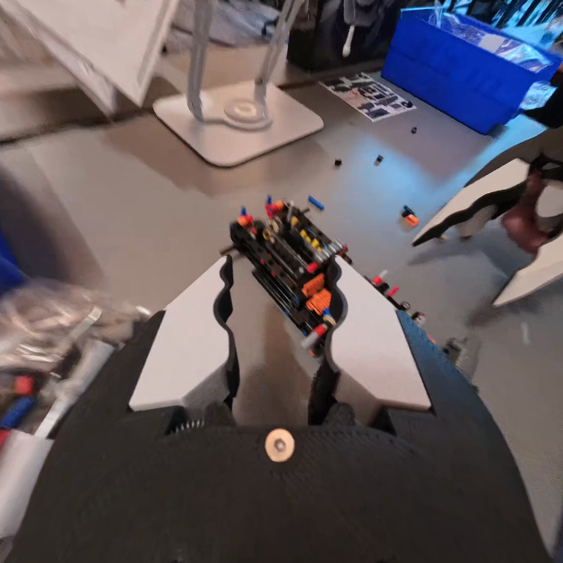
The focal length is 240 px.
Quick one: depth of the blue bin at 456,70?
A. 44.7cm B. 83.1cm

A.

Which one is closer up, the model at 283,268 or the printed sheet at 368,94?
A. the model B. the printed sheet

A.

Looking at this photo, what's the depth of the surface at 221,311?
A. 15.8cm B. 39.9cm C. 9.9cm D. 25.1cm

C.

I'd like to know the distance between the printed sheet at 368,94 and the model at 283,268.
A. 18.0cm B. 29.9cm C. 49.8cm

C.

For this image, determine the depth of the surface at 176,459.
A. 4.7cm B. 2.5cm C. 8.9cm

A.

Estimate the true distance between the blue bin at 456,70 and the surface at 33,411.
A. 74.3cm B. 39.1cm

A.

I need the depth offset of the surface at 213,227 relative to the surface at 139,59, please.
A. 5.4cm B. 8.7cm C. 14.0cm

B.

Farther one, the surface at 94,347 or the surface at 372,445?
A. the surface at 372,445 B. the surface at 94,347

B.

